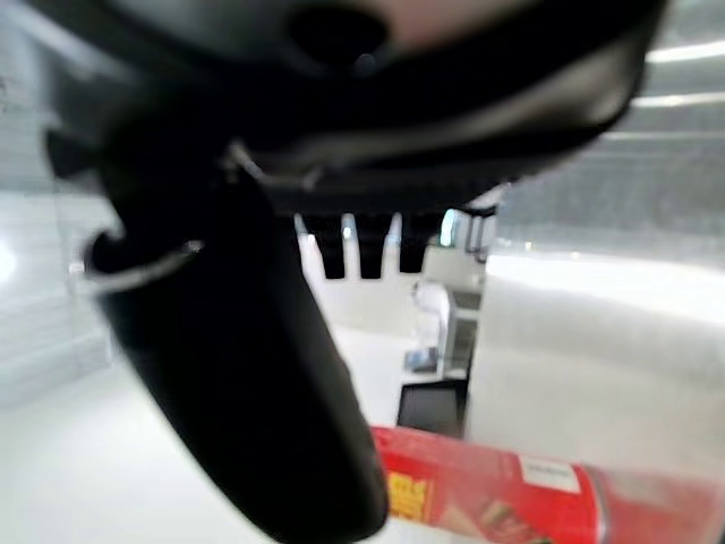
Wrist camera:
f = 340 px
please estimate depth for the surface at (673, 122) 20.1cm
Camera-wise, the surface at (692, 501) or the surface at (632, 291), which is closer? the surface at (692, 501)
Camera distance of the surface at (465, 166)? 5.9cm
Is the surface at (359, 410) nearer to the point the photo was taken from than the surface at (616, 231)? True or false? true
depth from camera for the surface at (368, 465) 7.3cm
